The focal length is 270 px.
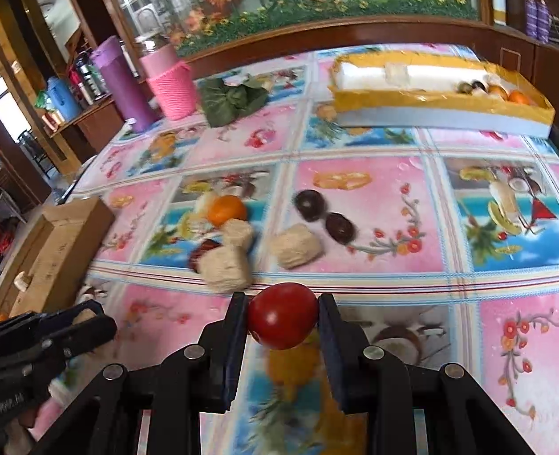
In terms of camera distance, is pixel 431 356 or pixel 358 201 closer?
pixel 431 356

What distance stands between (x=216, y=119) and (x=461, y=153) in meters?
0.34

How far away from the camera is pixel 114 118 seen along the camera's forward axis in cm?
130.8

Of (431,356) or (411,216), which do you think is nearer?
(431,356)

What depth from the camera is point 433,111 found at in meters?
0.24

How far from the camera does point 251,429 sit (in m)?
0.13

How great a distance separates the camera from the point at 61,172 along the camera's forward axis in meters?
1.89

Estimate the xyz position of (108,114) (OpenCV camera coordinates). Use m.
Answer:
(-1.013, -0.668, 1.287)

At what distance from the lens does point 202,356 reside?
0.07 meters

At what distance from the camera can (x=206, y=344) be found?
8.5 centimetres

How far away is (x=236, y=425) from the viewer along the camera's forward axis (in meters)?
0.13

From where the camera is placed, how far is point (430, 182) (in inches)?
8.49

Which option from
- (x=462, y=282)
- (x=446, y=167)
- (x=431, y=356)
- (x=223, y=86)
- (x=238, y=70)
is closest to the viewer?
(x=431, y=356)

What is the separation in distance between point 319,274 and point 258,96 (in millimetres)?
343

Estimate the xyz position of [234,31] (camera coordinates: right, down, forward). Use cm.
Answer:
(-22.1, -96.6, 108.3)

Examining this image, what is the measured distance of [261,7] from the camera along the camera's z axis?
1.00 metres

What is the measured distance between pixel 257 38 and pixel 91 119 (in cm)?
112.7

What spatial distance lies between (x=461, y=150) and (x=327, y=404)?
263mm

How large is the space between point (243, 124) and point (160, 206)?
17.1 centimetres

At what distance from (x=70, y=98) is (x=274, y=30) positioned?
4.653 ft

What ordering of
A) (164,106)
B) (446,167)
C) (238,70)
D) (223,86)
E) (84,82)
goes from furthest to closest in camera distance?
(84,82) → (238,70) → (164,106) → (223,86) → (446,167)

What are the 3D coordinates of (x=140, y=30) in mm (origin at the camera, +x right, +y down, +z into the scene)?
(-781, -1105, 1089)
